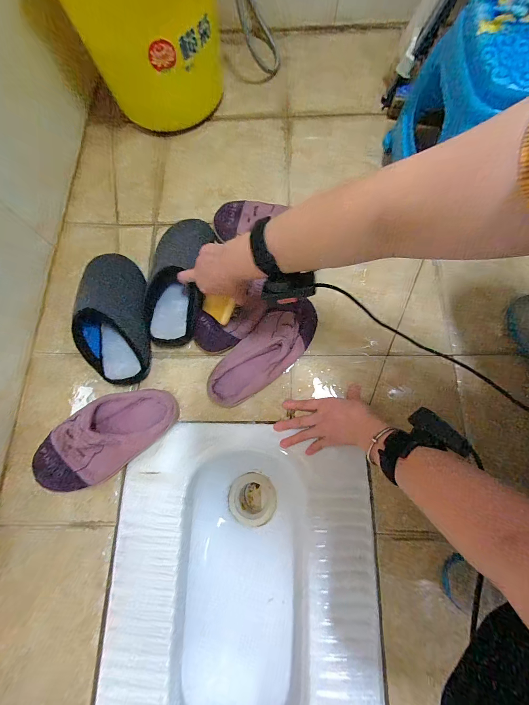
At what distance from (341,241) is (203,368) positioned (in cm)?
36.1

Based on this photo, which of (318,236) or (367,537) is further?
(367,537)

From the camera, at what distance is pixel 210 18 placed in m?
0.536

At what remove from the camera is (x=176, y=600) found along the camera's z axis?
0.452 meters

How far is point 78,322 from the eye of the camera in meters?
0.485

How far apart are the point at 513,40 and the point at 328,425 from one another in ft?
1.899

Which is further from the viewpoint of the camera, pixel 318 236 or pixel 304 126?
pixel 304 126

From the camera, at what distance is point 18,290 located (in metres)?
0.544

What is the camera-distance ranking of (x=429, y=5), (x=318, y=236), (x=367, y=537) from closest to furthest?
(x=318, y=236), (x=367, y=537), (x=429, y=5)

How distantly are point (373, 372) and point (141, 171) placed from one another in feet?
2.217

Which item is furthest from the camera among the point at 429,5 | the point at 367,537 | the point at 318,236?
the point at 429,5

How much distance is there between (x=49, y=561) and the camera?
461 millimetres

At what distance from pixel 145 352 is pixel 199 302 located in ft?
0.431

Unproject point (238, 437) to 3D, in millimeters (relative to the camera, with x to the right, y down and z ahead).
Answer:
(-47, 153, 519)

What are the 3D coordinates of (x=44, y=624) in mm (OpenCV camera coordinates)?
(-336, 415, 440)

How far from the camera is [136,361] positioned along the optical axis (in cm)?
51.2

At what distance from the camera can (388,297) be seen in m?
0.574

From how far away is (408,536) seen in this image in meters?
0.464

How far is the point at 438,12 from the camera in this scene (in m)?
0.540

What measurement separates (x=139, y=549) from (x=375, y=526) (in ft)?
1.285

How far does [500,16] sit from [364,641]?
2.981ft

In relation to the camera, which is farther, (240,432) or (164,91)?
(164,91)

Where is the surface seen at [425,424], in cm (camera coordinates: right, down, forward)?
(21.4, 9.6, 38.4)
